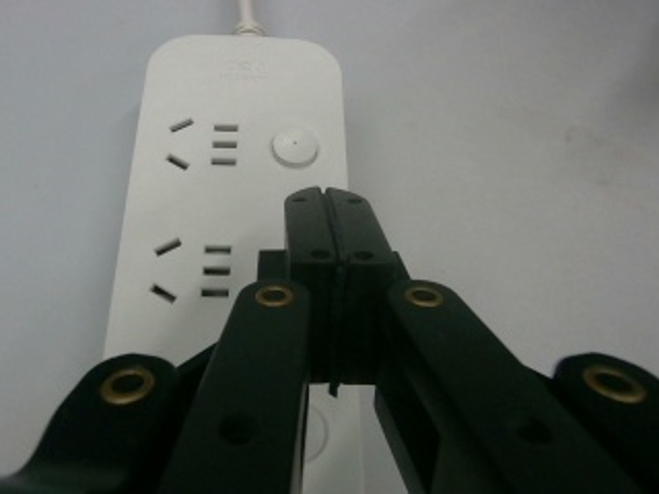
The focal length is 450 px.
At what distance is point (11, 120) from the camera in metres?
0.167

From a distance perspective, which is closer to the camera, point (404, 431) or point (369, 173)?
point (404, 431)

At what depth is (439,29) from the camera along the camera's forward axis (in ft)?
0.702

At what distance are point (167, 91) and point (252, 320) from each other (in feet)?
0.354

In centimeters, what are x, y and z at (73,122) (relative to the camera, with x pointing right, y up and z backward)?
(-10.3, 5.0, -17.0)

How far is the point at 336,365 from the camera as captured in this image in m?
0.081

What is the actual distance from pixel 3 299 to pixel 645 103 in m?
0.274

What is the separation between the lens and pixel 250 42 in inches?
6.16

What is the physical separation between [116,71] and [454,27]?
155 millimetres

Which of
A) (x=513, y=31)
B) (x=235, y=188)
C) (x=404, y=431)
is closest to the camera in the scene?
(x=404, y=431)

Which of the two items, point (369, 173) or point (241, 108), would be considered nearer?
point (241, 108)

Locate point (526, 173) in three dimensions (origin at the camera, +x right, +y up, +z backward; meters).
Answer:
(0.080, 0.030, -0.190)

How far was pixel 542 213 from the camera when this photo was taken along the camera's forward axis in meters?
0.184

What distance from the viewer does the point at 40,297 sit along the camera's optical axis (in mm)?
144

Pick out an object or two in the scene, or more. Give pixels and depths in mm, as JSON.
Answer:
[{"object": "power strip", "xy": [231, 175], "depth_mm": 137}, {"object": "round button", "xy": [295, 147], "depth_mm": 142}]

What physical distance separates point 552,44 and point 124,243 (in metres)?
0.212

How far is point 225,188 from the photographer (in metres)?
0.135

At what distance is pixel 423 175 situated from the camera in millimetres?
183
